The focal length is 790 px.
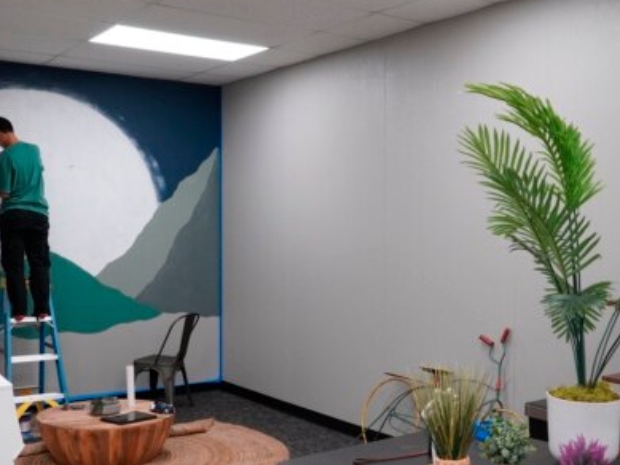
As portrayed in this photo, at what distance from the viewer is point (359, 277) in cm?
566

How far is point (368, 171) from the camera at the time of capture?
219 inches

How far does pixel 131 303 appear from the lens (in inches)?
273

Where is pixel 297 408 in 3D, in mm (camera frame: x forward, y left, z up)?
(6295, 102, -1419)

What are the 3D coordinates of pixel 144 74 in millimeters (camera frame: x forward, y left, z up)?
(6865, 1405, 1345)

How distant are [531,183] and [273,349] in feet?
13.3

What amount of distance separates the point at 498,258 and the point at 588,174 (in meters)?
1.52

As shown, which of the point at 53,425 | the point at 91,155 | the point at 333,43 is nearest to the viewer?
the point at 53,425

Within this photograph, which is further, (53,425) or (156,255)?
(156,255)

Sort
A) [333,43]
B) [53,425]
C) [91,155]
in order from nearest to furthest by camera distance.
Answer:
[53,425], [333,43], [91,155]

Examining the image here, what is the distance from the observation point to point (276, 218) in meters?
6.61

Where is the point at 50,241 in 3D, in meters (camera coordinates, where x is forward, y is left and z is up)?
(6.54, 2.11, -0.08)

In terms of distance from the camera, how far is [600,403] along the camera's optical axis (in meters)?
2.44

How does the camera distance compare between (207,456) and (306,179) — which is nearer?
(207,456)

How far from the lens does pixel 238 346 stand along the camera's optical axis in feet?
23.4

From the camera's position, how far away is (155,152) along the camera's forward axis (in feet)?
23.2

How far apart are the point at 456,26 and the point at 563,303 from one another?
8.67ft

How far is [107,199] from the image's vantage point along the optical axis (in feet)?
22.4

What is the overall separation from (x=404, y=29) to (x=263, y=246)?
237 cm

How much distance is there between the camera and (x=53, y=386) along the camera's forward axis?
6.54m

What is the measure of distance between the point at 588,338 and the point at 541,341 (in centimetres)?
33

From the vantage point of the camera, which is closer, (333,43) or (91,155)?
(333,43)

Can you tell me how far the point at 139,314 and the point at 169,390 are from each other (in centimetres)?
96
